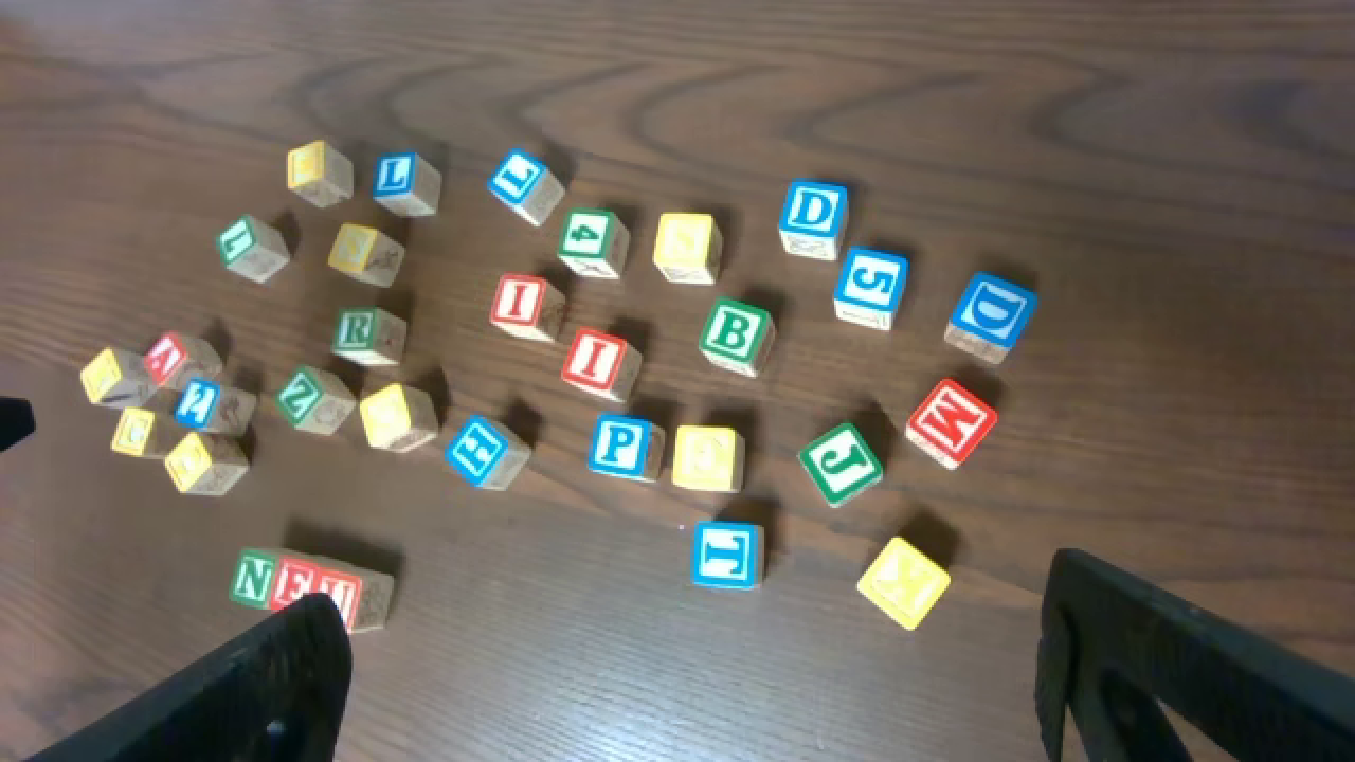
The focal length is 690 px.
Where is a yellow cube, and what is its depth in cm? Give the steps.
Position in the image: (710, 454)
Endpoints: (674, 456), (744, 461)
Apparent size = sqrt((744 - 674)**2 + (461 - 456)**2) = 70 px
Physical size ~ 3.5 cm
Depth = focal length * physical size / apparent size = 690 * 3.5 / 70 = 34.5 cm
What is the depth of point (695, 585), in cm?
36.1
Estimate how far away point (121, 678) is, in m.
0.451
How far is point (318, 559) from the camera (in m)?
0.411
